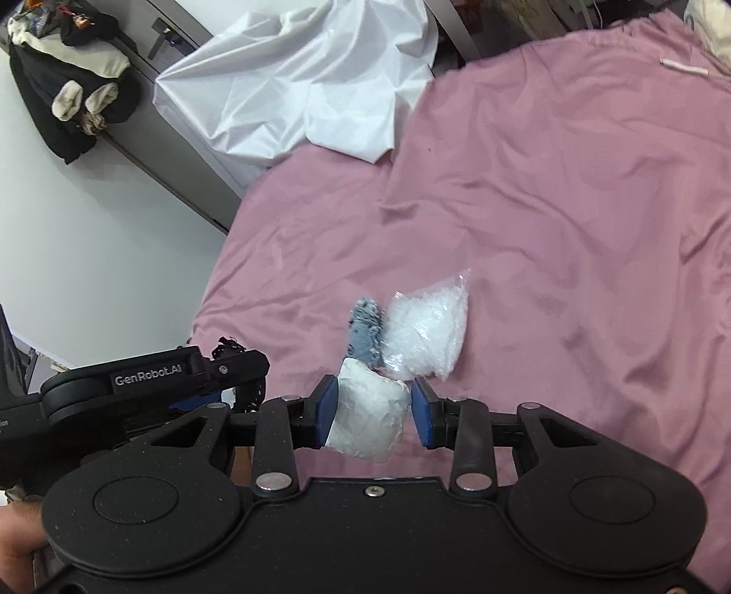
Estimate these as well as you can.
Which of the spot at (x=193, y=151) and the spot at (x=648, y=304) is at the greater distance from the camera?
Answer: spot at (x=193, y=151)
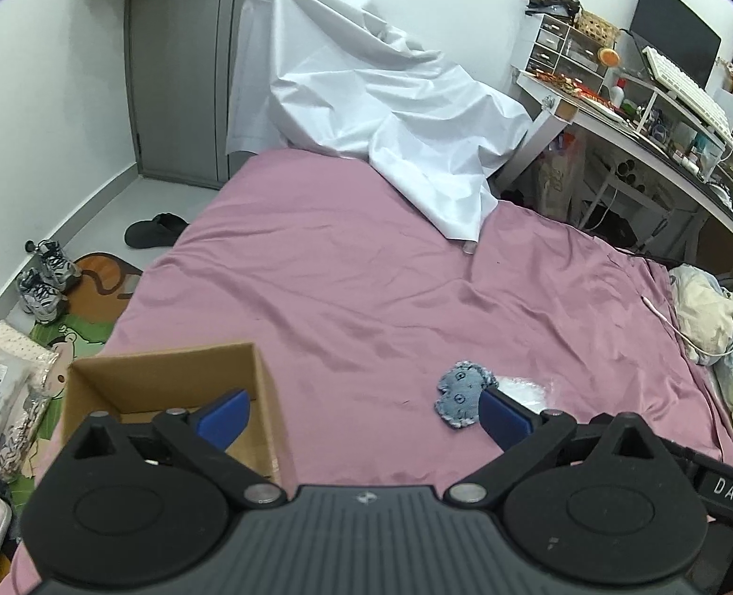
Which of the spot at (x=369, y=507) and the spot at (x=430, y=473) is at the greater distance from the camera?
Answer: spot at (x=430, y=473)
